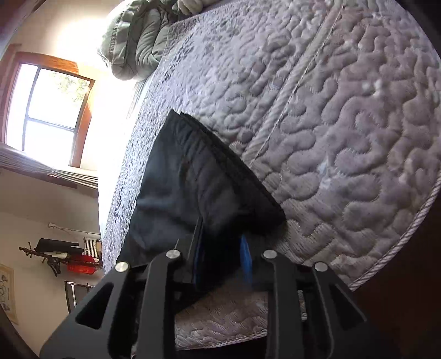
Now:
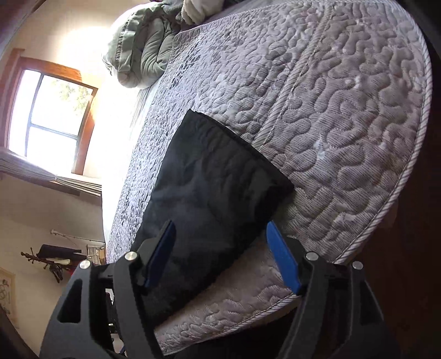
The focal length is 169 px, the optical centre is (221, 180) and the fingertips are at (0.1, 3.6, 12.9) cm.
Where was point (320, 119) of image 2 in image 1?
[328, 134]
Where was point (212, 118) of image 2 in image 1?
[199, 121]
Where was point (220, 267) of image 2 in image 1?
[203, 289]
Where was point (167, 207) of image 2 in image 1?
[148, 218]
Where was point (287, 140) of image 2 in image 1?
[284, 156]
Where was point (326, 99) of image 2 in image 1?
[337, 106]
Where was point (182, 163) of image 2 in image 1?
[162, 171]
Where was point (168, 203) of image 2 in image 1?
[149, 213]
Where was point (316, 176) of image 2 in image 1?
[316, 209]
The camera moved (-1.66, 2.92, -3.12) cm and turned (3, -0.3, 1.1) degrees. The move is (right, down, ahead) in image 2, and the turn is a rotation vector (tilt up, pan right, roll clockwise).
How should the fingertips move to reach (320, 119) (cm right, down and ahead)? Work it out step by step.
Match in image 1: (328, 134)
Lens distortion: too large to triangulate
Estimated depth ≈ 13.9 cm
Right of the camera ≈ 9.7 cm
Down from the camera ≈ -6.0 cm
Offset = (right, down, depth) - fingertips = (9.7, -6.0, 13.9) - (0.1, 3.6, 12.9) = (9.6, -9.6, 1.0) cm
Between the fingers? no
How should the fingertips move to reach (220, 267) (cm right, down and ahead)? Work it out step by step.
Match in image 1: (203, 289)
Lens distortion: too large to triangulate
Estimated depth ≈ 17.6 cm
Right of the camera ≈ -0.1 cm
Down from the camera ≈ 9.9 cm
Offset = (right, down, depth) - fingertips = (-0.1, 9.9, 17.6) - (0.1, 3.6, 12.9) = (-0.2, 6.3, 4.7) cm
Between the fingers? no
